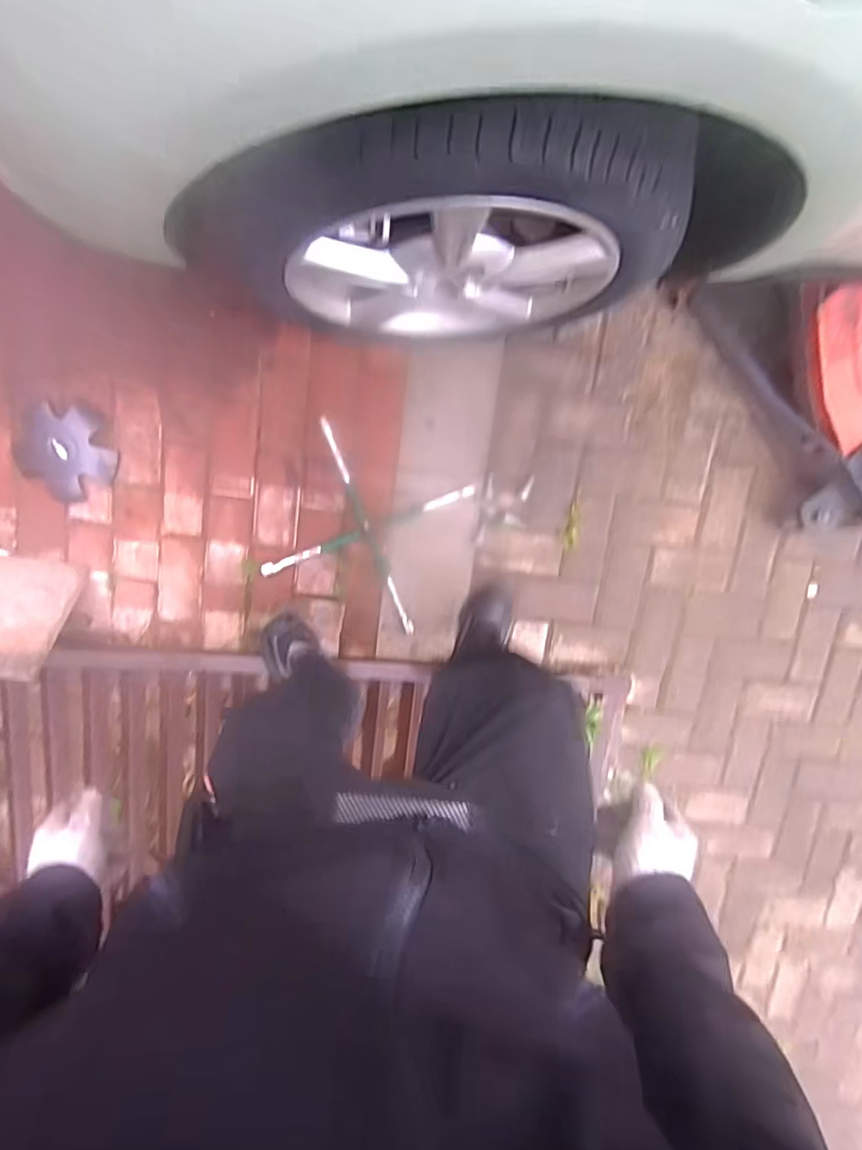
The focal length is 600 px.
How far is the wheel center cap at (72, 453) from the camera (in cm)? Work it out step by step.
Edges: (13, 455), (118, 455)
Real size across the line of sight ≈ 22.2 cm
Size in the image = 118 - 13 = 105 px
Distance from the camera = focal length · real size / size in the image = 600 · 22.2 / 105 = 126.9 cm
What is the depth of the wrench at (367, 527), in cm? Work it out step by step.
Edges: (318, 421), (482, 493)
Real size across the line of sight ≈ 39.3 cm
Size in the image = √((482 - 318)² + (493 - 421)²) = 179 px
Distance from the camera = focal length · real size / size in the image = 600 · 39.3 / 179 = 131.7 cm
